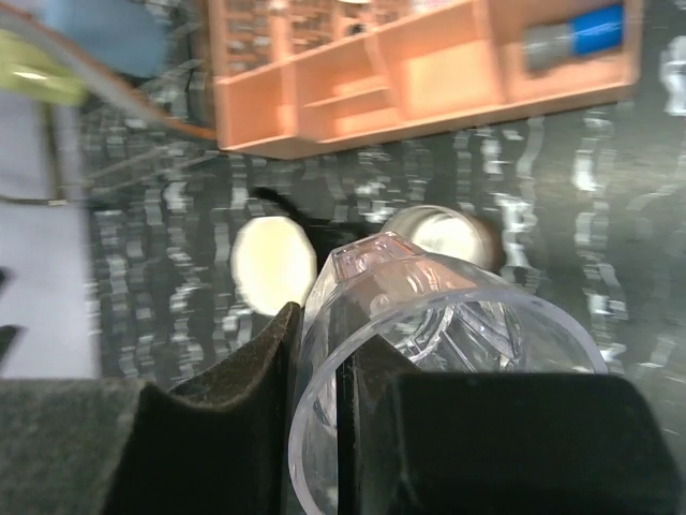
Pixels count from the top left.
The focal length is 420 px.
Measured from the camera, the spot at (160, 361) is 0.64 m away.
The range from the camera to the spot at (455, 401) is 0.03 m.
In camera coordinates, the spot at (19, 235) has a depth of 0.68 m.
The distance from the camera to the spot at (73, 86) is 0.58 m.
